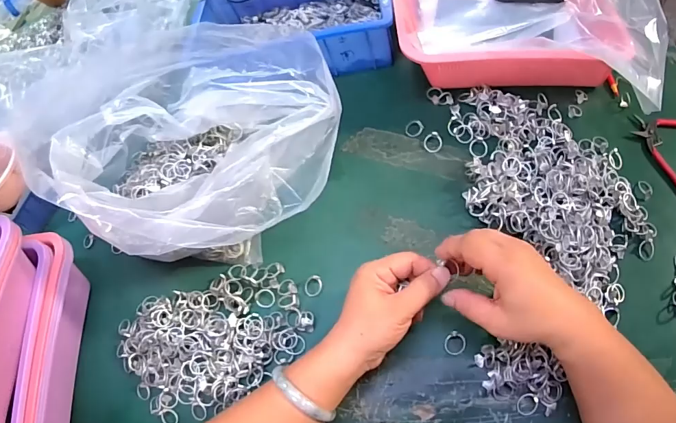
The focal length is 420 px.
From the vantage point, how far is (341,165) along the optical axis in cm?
48.2

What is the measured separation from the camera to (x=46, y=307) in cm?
36.1

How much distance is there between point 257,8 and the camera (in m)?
0.625

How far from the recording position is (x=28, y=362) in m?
0.327

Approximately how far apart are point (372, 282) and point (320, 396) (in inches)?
3.90

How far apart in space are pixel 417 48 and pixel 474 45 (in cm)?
6.9

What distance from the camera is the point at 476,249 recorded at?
30.6cm

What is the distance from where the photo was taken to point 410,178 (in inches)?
18.13

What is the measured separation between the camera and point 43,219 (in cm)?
54.5

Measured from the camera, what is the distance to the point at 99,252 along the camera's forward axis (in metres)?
0.503

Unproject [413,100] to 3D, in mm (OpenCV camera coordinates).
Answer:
(99, -137, 511)

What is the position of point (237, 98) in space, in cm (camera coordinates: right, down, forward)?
(-10.2, -11.8, 41.9)

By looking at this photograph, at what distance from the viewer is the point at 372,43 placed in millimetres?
503

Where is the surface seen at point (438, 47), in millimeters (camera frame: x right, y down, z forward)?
(126, -188, 461)

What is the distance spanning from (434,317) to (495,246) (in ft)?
0.355

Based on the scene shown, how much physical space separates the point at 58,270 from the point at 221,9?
491 millimetres

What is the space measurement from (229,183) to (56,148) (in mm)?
209

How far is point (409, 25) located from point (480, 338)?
368mm
